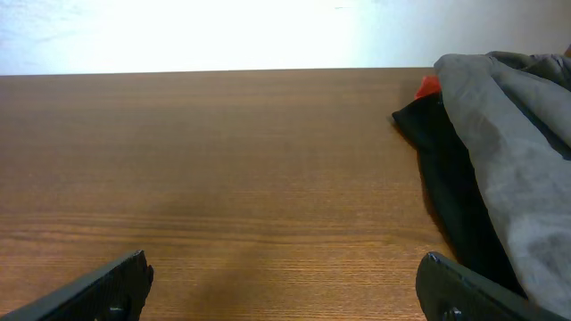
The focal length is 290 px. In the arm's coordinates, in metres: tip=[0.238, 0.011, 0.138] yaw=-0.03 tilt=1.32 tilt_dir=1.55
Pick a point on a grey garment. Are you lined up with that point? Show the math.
Grey garment: pixel (508, 117)
Going straight down, the gripper lands: below the picture
Offset right in the picture ≈ 0.222 m
Offset up in the picture ≈ 0.200 m
Picture right, in the arm's axes = (cos(yaw), sin(yaw)) = (cos(-0.03), sin(-0.03)) = (1.000, -0.030)
Picture up, in the arm's axes = (-sin(yaw), cos(yaw)) = (0.030, 1.000)
Move = offset right × picture right + offset up × picture up = 0.222 × (1.000, -0.030) + 0.200 × (0.030, 1.000) = (0.228, 0.193) m
Target = tip + move = (0.238, 0.011) + (0.228, 0.193) = (0.466, 0.204) m
Distance to move = √(0.228² + 0.193²) = 0.299 m
Lined up (within 0.02 m)? 0.299 ≥ 0.02, so no
